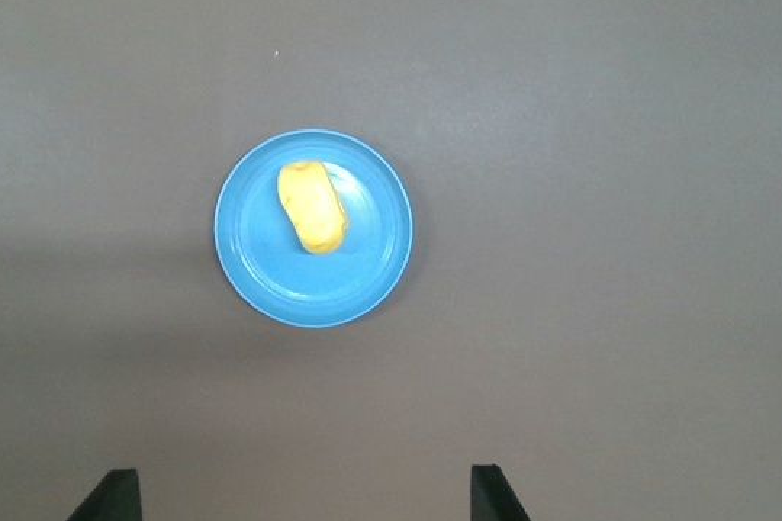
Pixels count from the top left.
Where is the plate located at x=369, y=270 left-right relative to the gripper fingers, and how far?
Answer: 0.042 meters to the right
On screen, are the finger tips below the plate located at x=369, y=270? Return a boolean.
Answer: true
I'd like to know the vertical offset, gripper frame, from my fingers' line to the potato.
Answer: 0.080 meters up
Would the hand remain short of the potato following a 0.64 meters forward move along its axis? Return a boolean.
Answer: false
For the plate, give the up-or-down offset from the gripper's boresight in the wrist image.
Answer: 0.013 meters up
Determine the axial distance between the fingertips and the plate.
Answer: 0.418 meters
